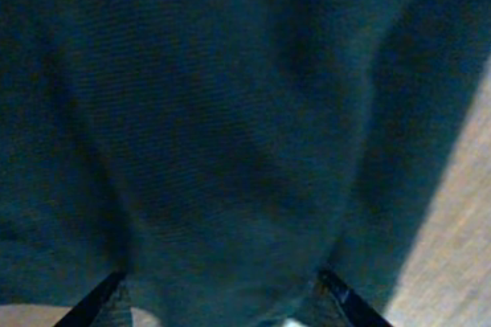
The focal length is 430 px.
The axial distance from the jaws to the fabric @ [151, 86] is 0.023 m.
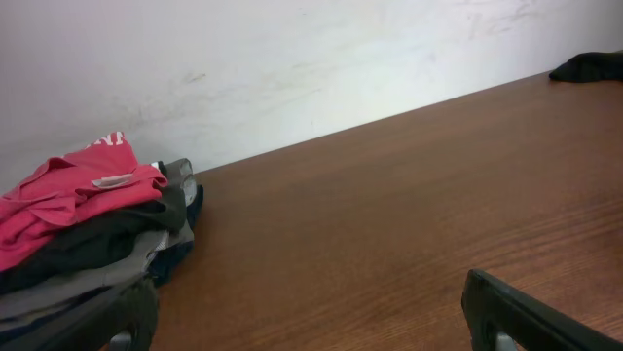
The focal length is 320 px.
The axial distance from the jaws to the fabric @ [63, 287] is 0.153 m.
